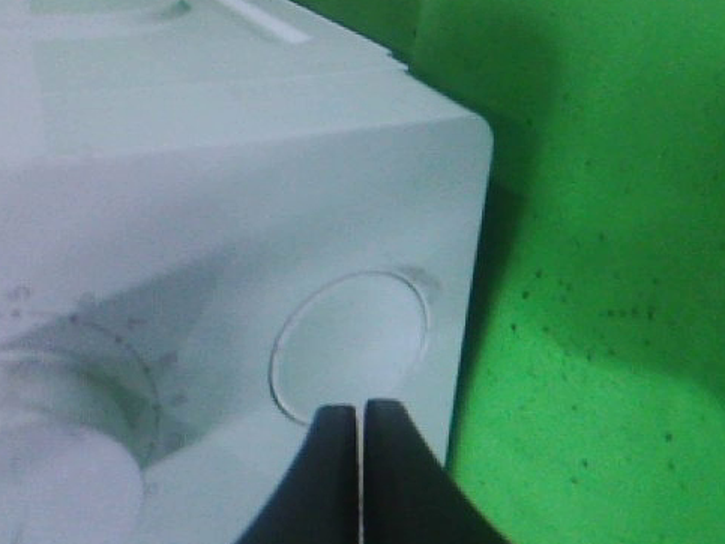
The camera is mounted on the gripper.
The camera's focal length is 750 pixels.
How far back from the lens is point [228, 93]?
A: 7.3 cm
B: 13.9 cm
B
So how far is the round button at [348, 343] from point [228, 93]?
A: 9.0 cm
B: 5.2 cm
B
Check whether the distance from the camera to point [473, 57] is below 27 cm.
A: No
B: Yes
B
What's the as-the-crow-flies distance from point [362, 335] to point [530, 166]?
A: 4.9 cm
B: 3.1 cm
A
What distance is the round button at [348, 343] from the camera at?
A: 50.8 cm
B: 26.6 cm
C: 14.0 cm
C
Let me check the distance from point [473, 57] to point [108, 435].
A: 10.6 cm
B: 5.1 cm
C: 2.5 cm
A
